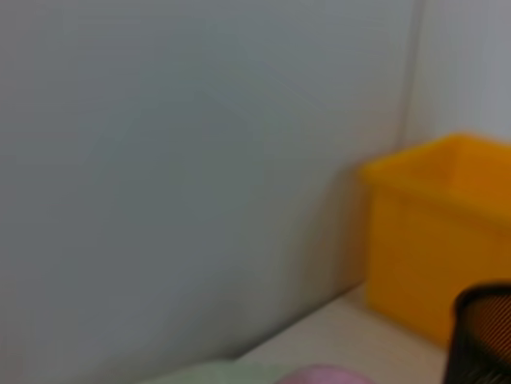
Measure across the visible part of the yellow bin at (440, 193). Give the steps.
True size ≈ 14.9 cm
Edges: (437, 140), (437, 341)
Apparent size = 341 - 140 = 201 px
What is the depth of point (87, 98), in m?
0.268
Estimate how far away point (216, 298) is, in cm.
37.7
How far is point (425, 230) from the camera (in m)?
0.398
